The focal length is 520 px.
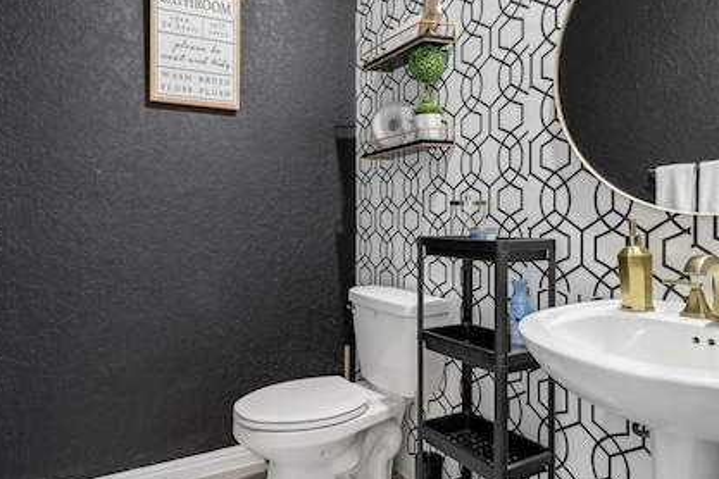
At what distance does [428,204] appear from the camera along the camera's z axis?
2048mm

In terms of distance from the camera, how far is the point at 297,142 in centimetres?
235

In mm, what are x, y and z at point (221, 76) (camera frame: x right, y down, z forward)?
(-580, -683, 2135)

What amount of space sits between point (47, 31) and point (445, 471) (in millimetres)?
2183

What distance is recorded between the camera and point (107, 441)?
199cm

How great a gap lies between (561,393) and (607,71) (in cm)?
91

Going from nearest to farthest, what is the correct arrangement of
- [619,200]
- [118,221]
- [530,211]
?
[619,200] → [530,211] → [118,221]

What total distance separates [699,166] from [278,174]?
61.9 inches

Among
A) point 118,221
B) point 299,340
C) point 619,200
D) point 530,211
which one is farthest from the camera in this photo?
point 299,340

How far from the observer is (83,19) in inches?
73.6

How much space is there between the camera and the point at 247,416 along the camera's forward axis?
170 centimetres

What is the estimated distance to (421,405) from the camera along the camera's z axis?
1736 mm

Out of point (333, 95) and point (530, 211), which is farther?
point (333, 95)

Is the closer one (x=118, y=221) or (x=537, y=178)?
(x=537, y=178)

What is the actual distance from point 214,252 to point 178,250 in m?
0.15

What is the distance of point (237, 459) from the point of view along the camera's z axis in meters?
2.24

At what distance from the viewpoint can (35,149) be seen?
71.3 inches

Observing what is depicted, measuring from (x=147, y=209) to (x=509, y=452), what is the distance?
155 centimetres

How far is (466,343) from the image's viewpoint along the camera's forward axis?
61.1 inches

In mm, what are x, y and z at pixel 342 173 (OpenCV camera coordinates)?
(-87, -320, 2485)

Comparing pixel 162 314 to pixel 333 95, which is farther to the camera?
pixel 333 95

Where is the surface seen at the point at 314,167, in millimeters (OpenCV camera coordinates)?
(-212, -335, 2404)

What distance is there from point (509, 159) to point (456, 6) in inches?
24.7
